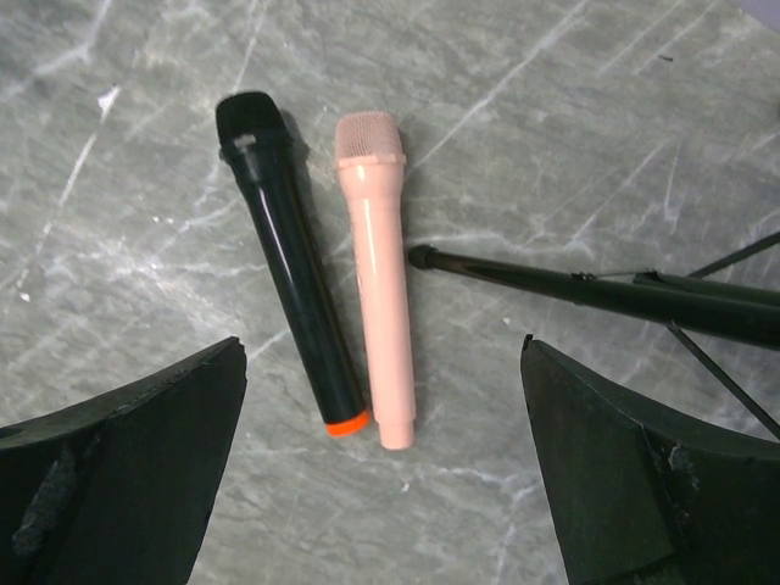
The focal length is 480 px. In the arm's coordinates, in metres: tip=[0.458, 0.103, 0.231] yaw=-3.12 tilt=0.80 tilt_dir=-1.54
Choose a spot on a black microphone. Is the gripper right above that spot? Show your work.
Black microphone: at (294, 269)
Spot straight below the gripper: (398, 297)
Gap right in the picture ~ -0.070 m
Gap up in the picture ~ 0.020 m
Picture right, in the arm's axes = (cos(yaw), sin(yaw)) = (cos(-3.12), sin(-3.12)) = (-1.000, -0.022)
Picture up, in the arm's axes = (-sin(yaw), cos(yaw)) = (0.022, -1.000)
Move = gap right * picture right + gap up * picture up = -0.070 * (-1.000, -0.022) + 0.020 * (0.022, -1.000) = (0.070, -0.018) m
Target = tip + move = (0.458, 0.103) + (0.070, -0.018) = (0.528, 0.085) m
Distance to move = sqrt(0.070**2 + (-0.018)**2) = 0.072 m
Lined up (within 0.02 m)? 0.072 >= 0.02, so no
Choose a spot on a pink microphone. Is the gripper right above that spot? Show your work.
Pink microphone: at (379, 280)
Spot straight below the gripper: (398, 297)
Gap right in the picture ~ -0.013 m
Gap up in the picture ~ 0.012 m
Picture right, in the arm's axes = (cos(yaw), sin(yaw)) = (cos(-3.12), sin(-3.12)) = (-1.000, -0.022)
Picture up, in the arm's axes = (-sin(yaw), cos(yaw)) = (0.022, -1.000)
Move = gap right * picture right + gap up * picture up = -0.013 * (-1.000, -0.022) + 0.012 * (0.022, -1.000) = (0.013, -0.012) m
Target = tip + move = (0.458, 0.103) + (0.013, -0.012) = (0.471, 0.091) m
Distance to move = sqrt(0.013**2 + (-0.012)**2) = 0.018 m
Lined up (within 0.02 m)? 0.018 < 0.02, so yes
